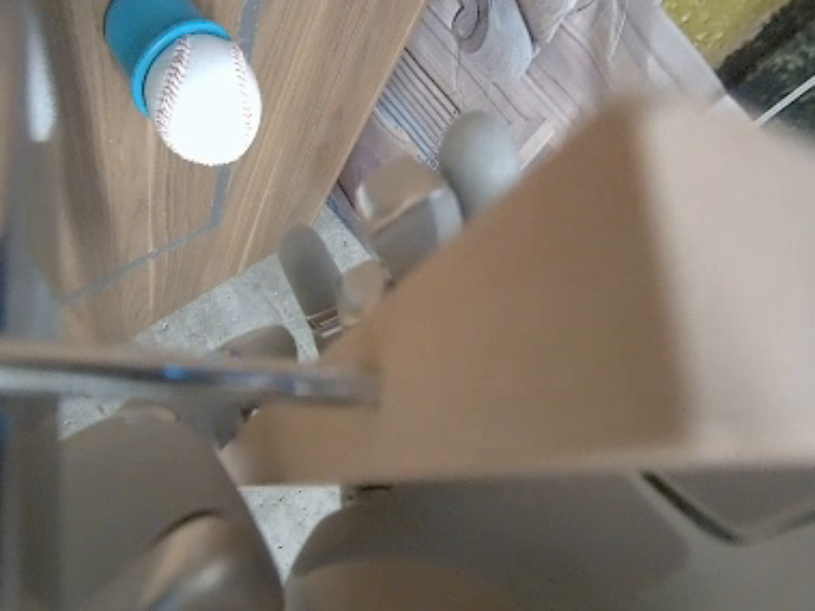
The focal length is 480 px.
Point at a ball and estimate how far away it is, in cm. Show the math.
Pixel: (203, 91)
Endpoints: (154, 117), (256, 82)
Size in the image = √((256 - 154)² + (117 - 82)²) = 108 px
Physical size ≈ 6.5 cm
Distance = focal length · physical size / size in the image = 480 · 6.5 / 108 = 28.9 cm
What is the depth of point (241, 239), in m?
0.743
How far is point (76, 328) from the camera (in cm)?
60.4
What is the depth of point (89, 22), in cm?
29.2
